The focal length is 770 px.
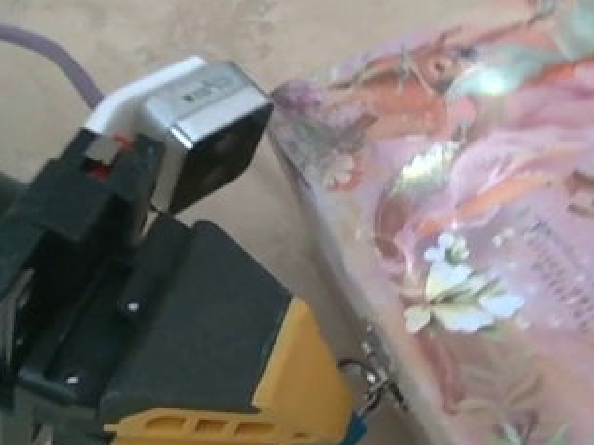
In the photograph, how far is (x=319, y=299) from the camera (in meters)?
0.333

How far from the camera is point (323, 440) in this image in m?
0.208

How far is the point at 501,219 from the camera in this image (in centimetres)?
23.4

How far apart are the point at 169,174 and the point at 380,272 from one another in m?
0.073

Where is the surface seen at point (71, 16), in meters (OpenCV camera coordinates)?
(-0.160, -0.146, 0.548)

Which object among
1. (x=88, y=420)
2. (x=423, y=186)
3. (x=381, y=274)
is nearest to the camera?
(x=88, y=420)

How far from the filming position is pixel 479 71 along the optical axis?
0.279 metres

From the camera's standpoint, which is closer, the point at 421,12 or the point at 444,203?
the point at 444,203

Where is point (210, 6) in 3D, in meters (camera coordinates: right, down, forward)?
(-0.058, -0.144, 0.515)

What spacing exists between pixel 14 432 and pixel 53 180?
0.071 meters

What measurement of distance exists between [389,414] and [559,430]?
11.2 cm

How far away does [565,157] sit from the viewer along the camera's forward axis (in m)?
0.244

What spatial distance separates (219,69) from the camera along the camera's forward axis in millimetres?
257

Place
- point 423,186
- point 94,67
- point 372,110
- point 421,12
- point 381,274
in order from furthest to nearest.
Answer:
point 94,67 > point 421,12 > point 372,110 > point 423,186 > point 381,274

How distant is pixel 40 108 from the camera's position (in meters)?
0.480

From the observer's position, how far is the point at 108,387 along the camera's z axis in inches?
7.24

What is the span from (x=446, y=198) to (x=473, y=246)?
0.022 m

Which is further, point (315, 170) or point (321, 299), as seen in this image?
point (321, 299)

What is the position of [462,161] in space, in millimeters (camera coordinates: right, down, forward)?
(54, -20, 253)

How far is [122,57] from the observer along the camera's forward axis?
496 millimetres

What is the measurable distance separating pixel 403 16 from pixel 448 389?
0.308m

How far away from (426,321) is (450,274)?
1.8 cm

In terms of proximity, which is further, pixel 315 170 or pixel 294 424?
pixel 315 170
